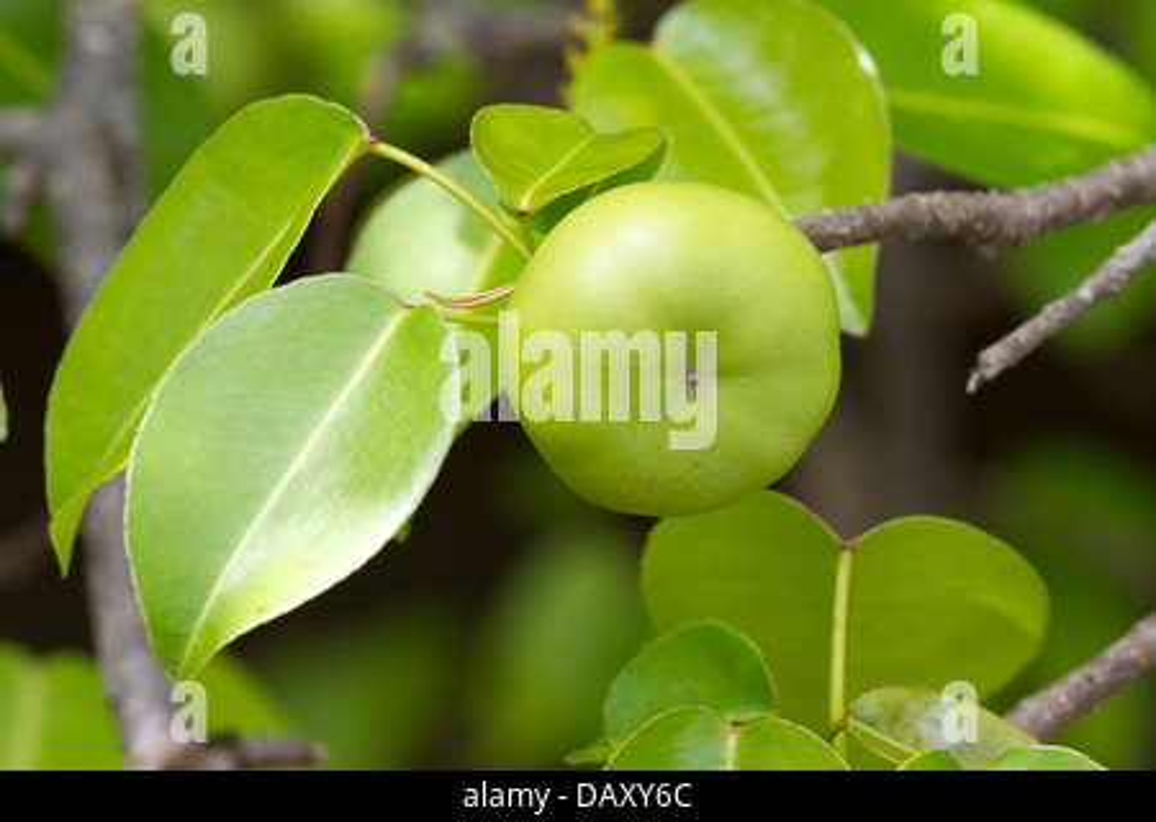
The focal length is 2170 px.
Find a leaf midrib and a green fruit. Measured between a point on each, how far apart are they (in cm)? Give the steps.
Leaf midrib: at (291, 479), depth ≈ 24.6 cm
Green fruit: at (705, 306), depth ≈ 24.3 cm
Offset across the image ≈ 5.1 cm
Depth offset = 24.6 − 24.3 = 0.3 cm
Straight-line distance = √(offset across the image² + depth offset²) = √(5.1² + 0.3²) = 5.1 cm
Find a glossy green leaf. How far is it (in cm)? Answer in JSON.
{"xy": [186, 283], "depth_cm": 26.8}
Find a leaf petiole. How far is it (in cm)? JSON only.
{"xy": [450, 188], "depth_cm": 27.1}
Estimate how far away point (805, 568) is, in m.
0.303
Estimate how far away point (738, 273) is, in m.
0.242
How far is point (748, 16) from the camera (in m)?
0.345
